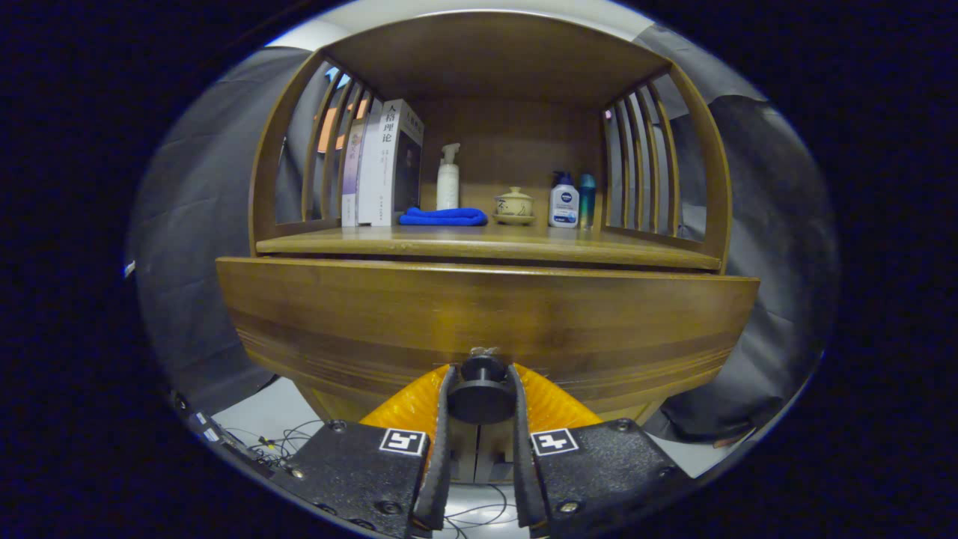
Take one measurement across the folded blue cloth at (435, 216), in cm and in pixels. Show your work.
True size ~ 13.8 cm
Edge pixels: (400, 216), (486, 217)
Size in pixels = sqrt((486 - 400)**2 + (217 - 216)**2) = 86 px
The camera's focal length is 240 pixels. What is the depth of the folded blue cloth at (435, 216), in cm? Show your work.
Depth = focal length * true size / size in pixels = 240 * 13.8 / 86 = 38.5 cm
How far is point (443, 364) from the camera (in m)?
0.144
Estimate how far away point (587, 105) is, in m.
0.400
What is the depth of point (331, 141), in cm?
27.3
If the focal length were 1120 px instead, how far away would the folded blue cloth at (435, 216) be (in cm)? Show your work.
Depth = focal length * true size / size in pixels = 1120 * 13.8 / 86 = 179.7 cm
